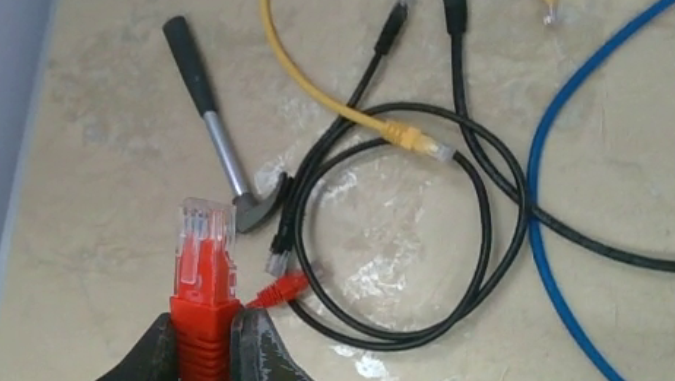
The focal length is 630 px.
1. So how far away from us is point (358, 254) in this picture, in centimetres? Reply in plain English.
From where the picture was taken, point (358, 254) is about 38.5 cm away.
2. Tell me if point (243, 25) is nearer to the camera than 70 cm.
yes
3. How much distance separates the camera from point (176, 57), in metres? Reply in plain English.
In camera coordinates, point (176, 57) has a depth of 0.431 m.
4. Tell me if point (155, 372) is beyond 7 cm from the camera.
yes
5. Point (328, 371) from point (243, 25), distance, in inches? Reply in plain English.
The distance from point (328, 371) to point (243, 25) is 9.4 in.
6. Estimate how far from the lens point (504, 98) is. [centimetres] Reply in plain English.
In camera coordinates, point (504, 98) has a depth of 38.1 cm.
